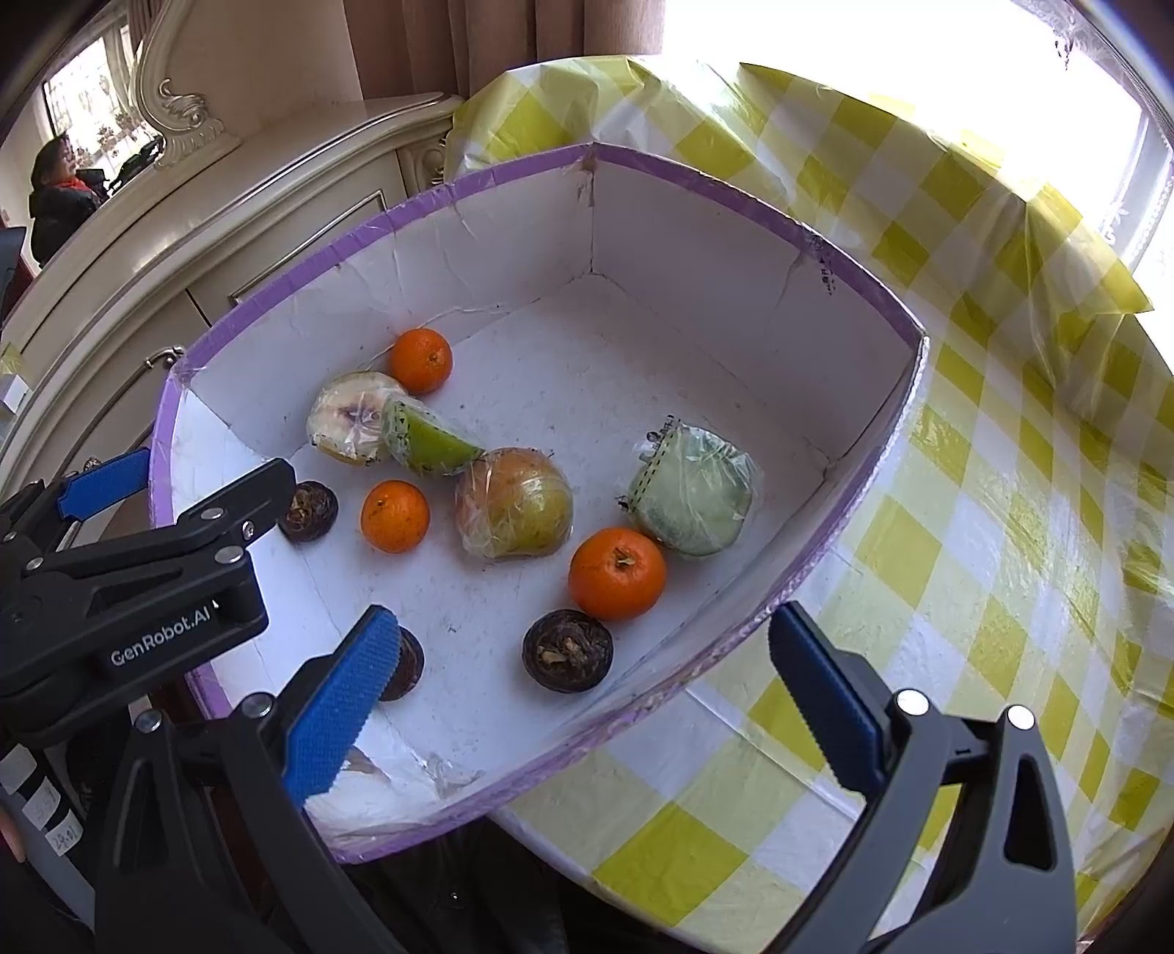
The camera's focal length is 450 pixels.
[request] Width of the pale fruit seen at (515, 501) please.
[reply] Best guess: 6.0 cm.
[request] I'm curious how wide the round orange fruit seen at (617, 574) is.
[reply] 4.3 cm or so.
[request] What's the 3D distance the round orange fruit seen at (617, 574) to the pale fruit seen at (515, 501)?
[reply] Approximately 6.1 cm.
